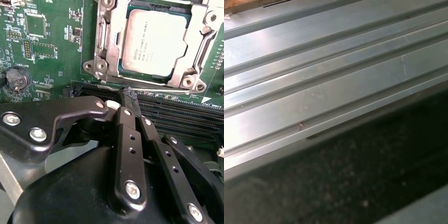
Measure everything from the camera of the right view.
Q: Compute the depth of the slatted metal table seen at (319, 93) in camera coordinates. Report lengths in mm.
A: 204 mm.
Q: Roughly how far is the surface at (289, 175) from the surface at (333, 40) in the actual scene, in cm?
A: 15.2 cm.
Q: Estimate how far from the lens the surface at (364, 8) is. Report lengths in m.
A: 0.222 m.
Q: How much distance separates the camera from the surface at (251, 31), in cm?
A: 19.7 cm.
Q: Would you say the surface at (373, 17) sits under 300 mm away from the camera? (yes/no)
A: Yes.
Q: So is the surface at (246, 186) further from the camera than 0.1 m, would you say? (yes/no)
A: Yes.
